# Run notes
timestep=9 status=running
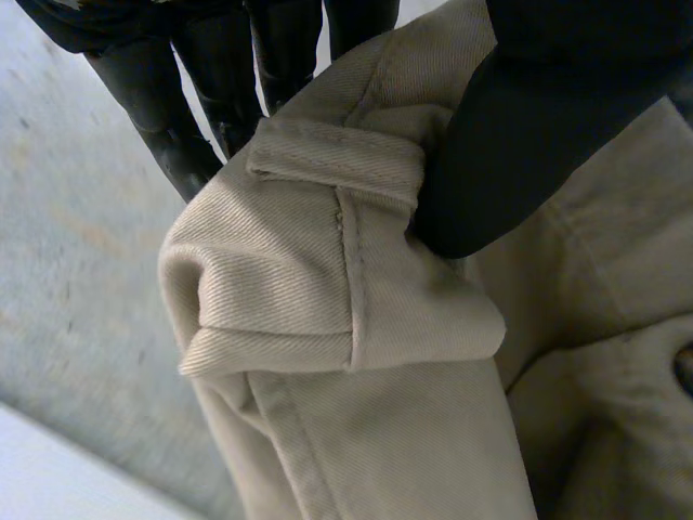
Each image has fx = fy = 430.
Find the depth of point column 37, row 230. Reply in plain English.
Point column 37, row 230 is at a depth of 50.8 cm.
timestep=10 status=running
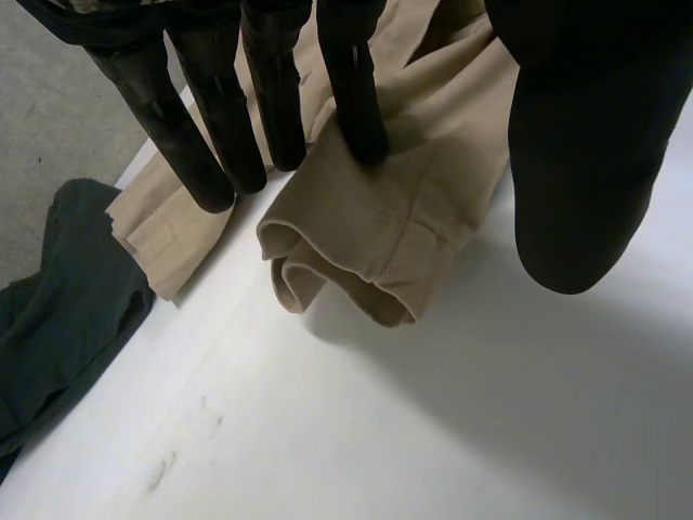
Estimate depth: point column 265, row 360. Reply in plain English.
The camera is separated from point column 265, row 360 by 22.6 cm.
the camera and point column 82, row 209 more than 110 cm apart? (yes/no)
no
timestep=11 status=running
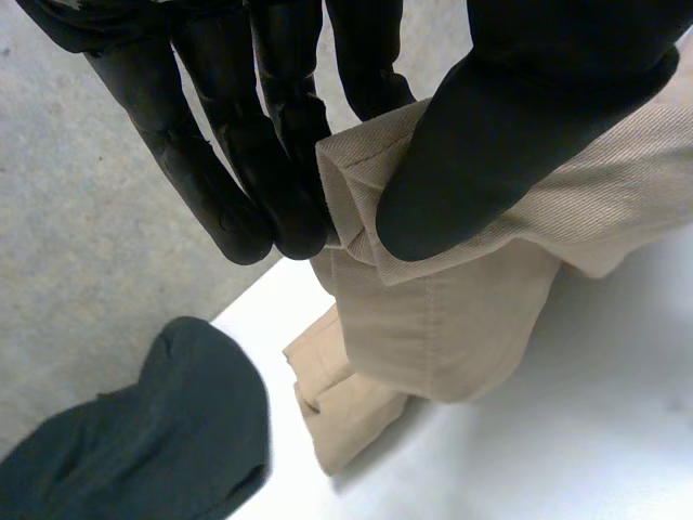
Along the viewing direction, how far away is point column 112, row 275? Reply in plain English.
The distance from the camera to point column 112, row 275 is 67.1 cm.
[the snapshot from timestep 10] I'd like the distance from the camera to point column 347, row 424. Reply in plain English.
From the lens, point column 347, row 424 is about 18.2 cm away.
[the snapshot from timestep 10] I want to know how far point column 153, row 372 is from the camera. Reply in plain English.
The depth of point column 153, row 372 is 28.3 cm.
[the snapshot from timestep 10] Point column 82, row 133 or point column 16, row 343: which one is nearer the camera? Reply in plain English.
In the depth comparison of point column 82, row 133 and point column 16, row 343, the closer one is point column 16, row 343.
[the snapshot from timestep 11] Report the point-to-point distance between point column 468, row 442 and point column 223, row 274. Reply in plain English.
Straight-line distance, point column 468, row 442 to point column 223, row 274: 57.3 cm.
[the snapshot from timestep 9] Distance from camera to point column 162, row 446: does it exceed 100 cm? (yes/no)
no
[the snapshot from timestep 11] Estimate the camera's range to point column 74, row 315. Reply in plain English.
The camera sees point column 74, row 315 at a depth of 65.5 cm.
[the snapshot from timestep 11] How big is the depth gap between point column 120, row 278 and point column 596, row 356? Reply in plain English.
Point column 120, row 278 is farther from the camera than point column 596, row 356 by 39.8 cm.
